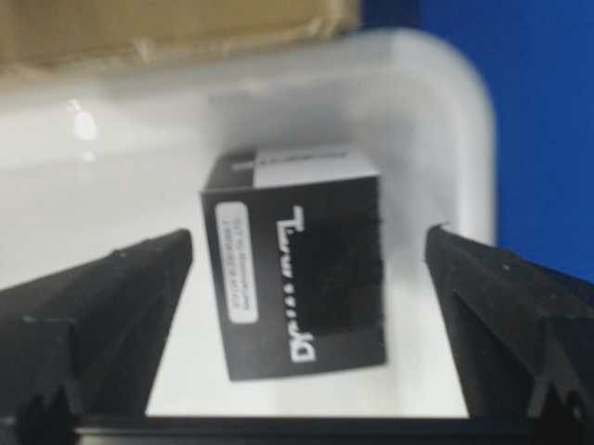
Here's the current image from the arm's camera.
<question>Tell me the distance from the camera to the box at (297, 269).</question>
<answer>16.3cm</answer>
<question>Tell me the distance from the camera to the spot at (245, 185).</question>
<answer>16.0cm</answer>
<question>Tell me the distance from the camera to the spot at (433, 73).</question>
<answer>17.7cm</answer>
<question>Tell me the distance from the camera to the spot at (517, 389).</question>
<answer>11.7cm</answer>
<question>Tell me the distance from the camera to the spot at (49, 225).</question>
<answer>21.6cm</answer>
<question>Tell me the distance from the camera to the spot at (324, 423).</question>
<answer>7.5cm</answer>
